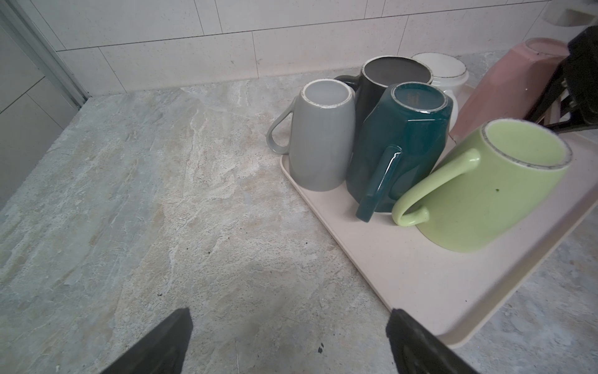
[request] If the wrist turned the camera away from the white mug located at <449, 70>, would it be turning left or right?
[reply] left
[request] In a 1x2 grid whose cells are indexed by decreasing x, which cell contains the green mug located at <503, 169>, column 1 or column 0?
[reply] column 0
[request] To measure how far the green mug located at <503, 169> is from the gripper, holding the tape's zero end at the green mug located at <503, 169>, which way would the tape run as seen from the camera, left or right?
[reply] left
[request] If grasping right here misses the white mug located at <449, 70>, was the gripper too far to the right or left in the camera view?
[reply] left
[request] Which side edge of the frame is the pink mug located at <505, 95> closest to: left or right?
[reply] right
